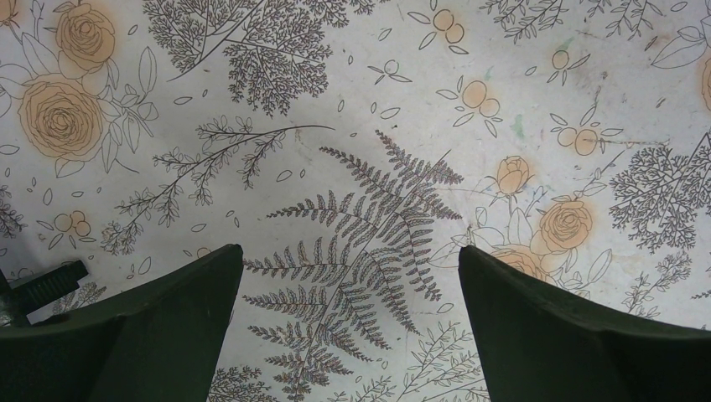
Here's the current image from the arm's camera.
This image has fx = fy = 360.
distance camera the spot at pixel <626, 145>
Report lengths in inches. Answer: 7 inches
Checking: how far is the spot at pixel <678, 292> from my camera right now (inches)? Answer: 8 inches
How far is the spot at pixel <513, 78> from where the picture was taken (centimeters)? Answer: 17 centimeters
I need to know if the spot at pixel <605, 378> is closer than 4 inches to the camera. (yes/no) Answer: yes
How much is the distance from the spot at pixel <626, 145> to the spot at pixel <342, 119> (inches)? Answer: 6 inches
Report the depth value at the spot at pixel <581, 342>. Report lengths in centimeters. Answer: 7 centimeters
